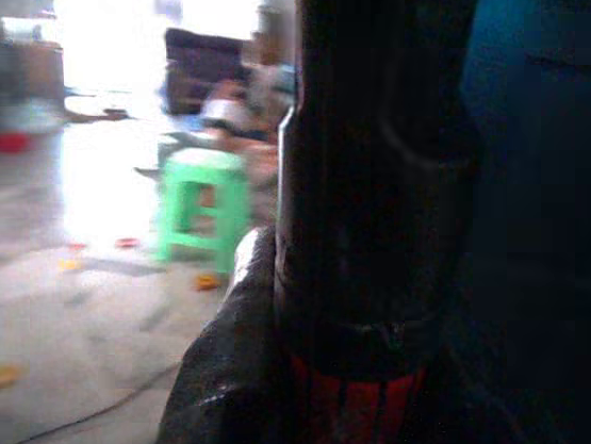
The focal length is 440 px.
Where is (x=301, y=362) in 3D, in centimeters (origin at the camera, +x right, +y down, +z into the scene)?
(0.1, 2.0, 6.0)

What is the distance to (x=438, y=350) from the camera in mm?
60

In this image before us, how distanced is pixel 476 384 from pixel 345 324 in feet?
0.063

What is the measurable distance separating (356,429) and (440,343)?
0.057 feet

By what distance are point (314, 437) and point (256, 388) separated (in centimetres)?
1.6

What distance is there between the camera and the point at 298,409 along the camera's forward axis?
0.064m

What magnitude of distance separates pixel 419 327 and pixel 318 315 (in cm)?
1.3

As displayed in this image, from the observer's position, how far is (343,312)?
54mm

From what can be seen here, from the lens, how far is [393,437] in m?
0.063

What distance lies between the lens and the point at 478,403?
0.054 metres

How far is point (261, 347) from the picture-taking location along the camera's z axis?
0.061 m

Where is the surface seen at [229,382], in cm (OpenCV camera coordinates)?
(-0.9, 2.1, 5.6)

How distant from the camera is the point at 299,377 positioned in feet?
0.202

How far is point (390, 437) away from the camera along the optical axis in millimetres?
63

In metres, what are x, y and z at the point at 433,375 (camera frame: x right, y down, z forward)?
(0.020, 0.022, 0.061)

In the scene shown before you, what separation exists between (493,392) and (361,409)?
0.018m

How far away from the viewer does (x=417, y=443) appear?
6.1 centimetres
